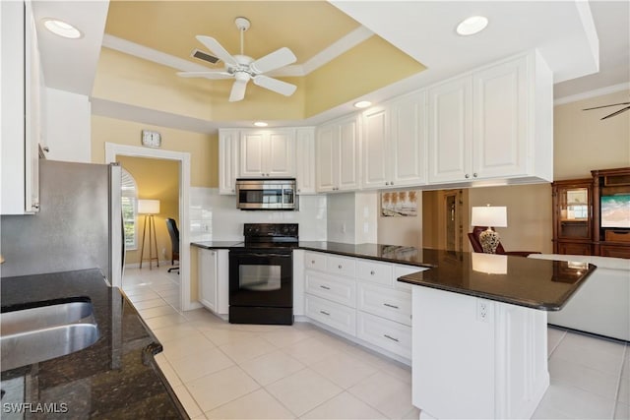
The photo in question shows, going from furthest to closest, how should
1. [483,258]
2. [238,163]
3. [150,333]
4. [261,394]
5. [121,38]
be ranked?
[238,163] → [121,38] → [483,258] → [261,394] → [150,333]

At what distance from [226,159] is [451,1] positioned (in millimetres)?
2924

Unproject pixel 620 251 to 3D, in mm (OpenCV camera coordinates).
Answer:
(4147, 561, 4023)

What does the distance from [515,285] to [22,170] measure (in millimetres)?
2174

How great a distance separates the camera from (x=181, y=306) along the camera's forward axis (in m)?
3.87

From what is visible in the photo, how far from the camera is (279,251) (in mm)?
3314

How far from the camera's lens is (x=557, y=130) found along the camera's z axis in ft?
15.9

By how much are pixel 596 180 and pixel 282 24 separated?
4734mm

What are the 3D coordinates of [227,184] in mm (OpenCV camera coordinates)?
(-1110, -326, 3777)

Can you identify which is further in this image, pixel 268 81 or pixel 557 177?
pixel 557 177

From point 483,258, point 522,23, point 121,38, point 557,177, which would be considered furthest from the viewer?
point 557,177

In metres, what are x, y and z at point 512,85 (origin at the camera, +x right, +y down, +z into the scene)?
(1.38, -0.87, 2.07)

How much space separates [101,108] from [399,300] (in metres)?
3.52

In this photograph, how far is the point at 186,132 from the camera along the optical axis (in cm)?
393

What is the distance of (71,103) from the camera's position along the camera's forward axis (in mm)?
2686

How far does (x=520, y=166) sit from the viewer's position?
204cm

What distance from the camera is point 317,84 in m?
3.26

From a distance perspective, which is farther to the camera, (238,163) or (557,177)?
(557,177)

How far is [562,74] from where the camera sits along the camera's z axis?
91.2 inches

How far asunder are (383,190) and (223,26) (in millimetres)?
2136

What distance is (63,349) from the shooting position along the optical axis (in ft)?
3.99

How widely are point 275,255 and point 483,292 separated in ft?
7.50

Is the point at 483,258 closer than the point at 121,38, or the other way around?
the point at 483,258
